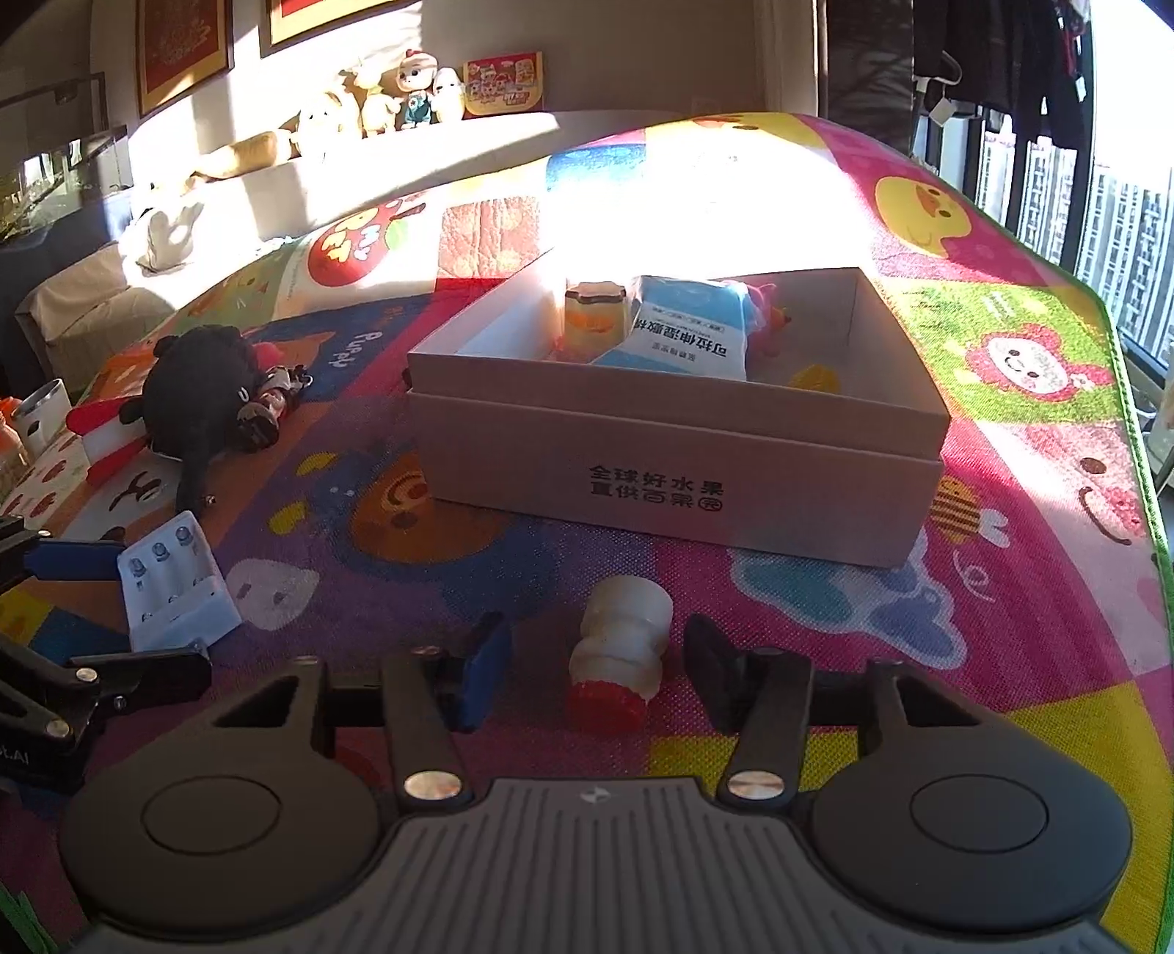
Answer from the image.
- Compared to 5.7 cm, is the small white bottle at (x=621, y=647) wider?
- Nope
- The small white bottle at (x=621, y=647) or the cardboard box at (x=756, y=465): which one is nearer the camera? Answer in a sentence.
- Between the cardboard box at (x=756, y=465) and the small white bottle at (x=621, y=647), the nearer to the camera turns out to be the small white bottle.
